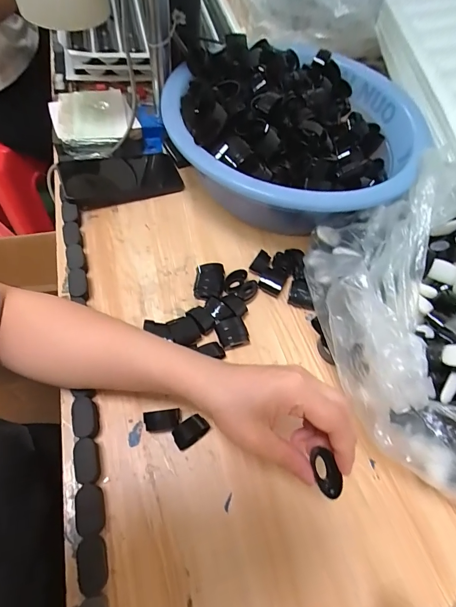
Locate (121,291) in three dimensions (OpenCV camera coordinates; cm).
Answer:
(-12.6, -1.4, 39.5)

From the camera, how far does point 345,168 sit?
392mm

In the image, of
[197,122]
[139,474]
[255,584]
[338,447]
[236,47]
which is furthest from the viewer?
[236,47]

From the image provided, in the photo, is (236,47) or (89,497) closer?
(89,497)

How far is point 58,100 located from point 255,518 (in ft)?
2.020

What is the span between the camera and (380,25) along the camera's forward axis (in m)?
0.593

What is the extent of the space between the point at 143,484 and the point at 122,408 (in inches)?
2.84

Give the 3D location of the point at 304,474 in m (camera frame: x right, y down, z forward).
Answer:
(0.056, 0.125, 0.243)

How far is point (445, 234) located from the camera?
393 millimetres

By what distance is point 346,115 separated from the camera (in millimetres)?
548

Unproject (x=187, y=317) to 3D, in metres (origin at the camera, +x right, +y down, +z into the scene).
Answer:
(-0.045, 0.016, 0.374)

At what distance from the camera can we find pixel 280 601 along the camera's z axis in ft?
0.842

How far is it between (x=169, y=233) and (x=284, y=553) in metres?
0.374

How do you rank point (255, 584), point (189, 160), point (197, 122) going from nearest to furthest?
point (255, 584)
point (189, 160)
point (197, 122)

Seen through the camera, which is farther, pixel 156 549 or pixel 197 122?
pixel 197 122

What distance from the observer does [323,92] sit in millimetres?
484

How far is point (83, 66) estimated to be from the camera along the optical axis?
1.949ft

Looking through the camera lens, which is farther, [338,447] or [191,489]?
[191,489]

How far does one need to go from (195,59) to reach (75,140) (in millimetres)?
209

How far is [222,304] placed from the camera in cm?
38.6

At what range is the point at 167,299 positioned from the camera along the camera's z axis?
0.399 m

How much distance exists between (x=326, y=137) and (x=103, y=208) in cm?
30.8

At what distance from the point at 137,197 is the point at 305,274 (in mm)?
263
